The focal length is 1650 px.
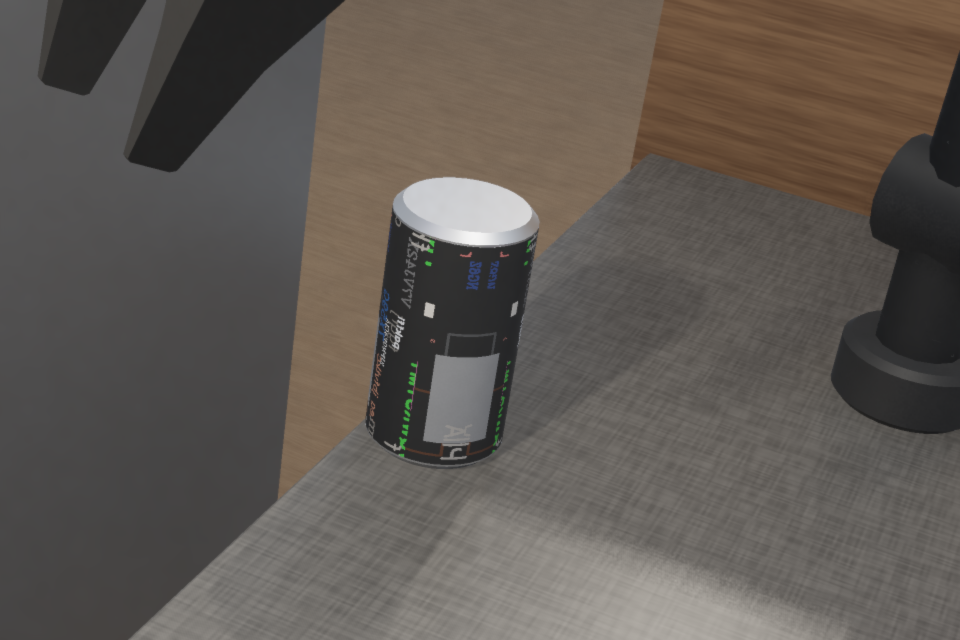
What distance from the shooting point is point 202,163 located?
1142 millimetres

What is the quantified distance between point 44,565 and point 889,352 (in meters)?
0.583

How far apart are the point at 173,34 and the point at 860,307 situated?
2.233 ft

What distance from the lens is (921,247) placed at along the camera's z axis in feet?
2.730

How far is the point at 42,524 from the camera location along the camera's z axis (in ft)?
3.582

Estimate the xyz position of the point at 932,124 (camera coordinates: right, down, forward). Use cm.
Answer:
(29.5, -12.7, 107.6)

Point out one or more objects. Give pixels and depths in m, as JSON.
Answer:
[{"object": "can", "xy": [450, 321], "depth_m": 0.727}]

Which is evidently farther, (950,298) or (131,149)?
(950,298)

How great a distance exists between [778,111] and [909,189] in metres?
0.298

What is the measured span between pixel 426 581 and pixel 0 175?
0.394 m

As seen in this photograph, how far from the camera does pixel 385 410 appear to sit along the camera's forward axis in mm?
760

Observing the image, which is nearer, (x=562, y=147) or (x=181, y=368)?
(x=181, y=368)

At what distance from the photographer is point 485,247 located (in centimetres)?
71.1

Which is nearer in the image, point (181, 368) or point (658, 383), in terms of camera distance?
point (658, 383)

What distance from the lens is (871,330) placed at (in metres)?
0.882

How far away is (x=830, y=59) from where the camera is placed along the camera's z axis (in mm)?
1087

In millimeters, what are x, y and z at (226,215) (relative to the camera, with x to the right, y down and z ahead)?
(-184, -76, 1199)

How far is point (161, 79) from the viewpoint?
38.2 cm
